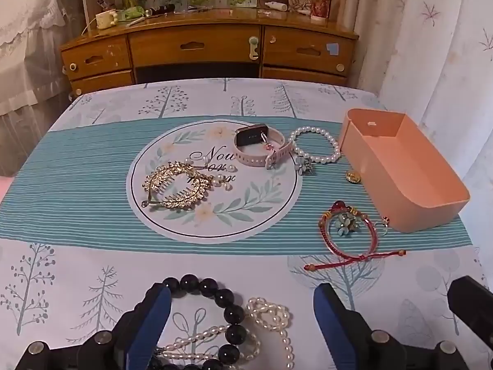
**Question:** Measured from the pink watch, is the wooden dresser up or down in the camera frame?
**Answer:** Up

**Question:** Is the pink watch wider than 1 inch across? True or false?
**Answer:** True

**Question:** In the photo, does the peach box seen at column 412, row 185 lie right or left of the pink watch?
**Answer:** Right

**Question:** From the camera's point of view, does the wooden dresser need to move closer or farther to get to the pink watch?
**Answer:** Closer

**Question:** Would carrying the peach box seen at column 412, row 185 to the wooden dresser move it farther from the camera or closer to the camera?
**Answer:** Farther

